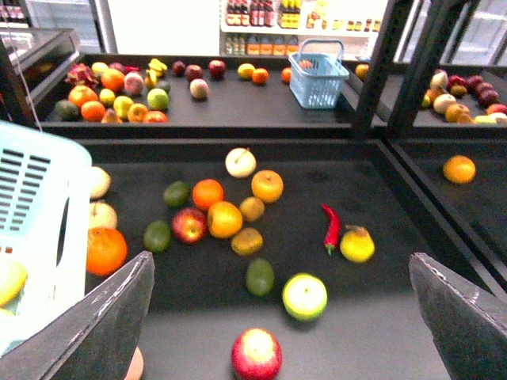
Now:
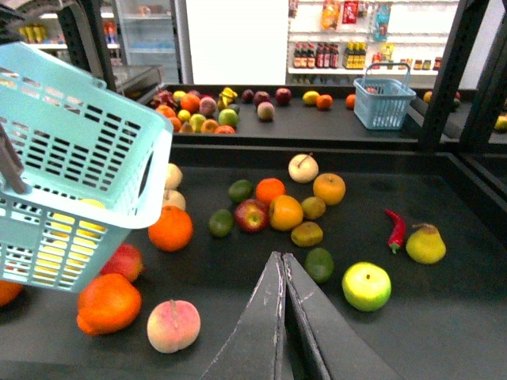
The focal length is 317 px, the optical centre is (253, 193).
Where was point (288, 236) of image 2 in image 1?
[229, 244]
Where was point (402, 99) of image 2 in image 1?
[335, 79]
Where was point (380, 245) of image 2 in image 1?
[317, 245]
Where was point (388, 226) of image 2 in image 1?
[324, 224]
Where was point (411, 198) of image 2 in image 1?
[344, 189]
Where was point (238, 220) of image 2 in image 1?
[175, 232]
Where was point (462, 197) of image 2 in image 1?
[388, 186]
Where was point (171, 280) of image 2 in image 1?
hidden
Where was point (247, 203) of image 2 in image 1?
[184, 215]
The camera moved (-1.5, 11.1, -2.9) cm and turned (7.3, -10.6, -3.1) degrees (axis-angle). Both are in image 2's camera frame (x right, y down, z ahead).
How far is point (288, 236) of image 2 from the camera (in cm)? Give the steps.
In image 1: (229, 244)
Lens distortion: small
With the camera's turn undone = (229, 244) rotated by (-7.3, 10.6, 3.1) degrees = (284, 287)
Disparity in y = 287 - 236 = 51 px
Pixels from centre = 287 - 193 = 94 px
Depth = (focal length * move down - pixels from centre * move ahead) / disparity = (317 * 11.1 - 94 * (-2.9)) / 51 = (3518.7 - (-272.6)) / 51 = 3791.3 / 51 = 74.3 cm
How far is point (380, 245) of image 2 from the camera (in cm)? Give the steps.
In image 1: (317, 245)
Lens distortion: small
With the camera's turn undone = (317, 245) rotated by (-7.3, 10.6, 3.1) degrees = (380, 297)
Disparity in y = 297 - 245 = 52 px
Pixels from centre = 297 - 193 = 104 px
Depth = (focal length * move down - pixels from centre * move ahead) / disparity = (317 * 11.1 - 104 * (-2.9)) / 52 = (3518.7 - (-301.6)) / 52 = 3820.3 / 52 = 73.5 cm
